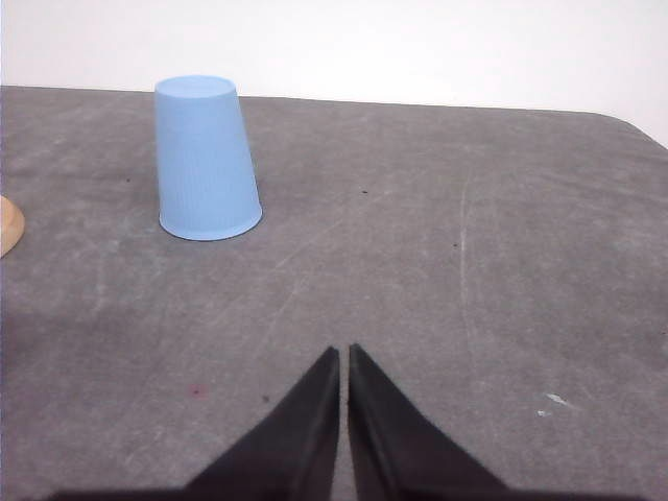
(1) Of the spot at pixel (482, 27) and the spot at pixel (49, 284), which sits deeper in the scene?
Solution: the spot at pixel (482, 27)
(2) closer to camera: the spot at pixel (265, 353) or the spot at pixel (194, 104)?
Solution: the spot at pixel (265, 353)
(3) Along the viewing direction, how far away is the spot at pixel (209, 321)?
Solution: 29.5 centimeters
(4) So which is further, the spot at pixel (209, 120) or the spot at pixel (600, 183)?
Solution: the spot at pixel (600, 183)
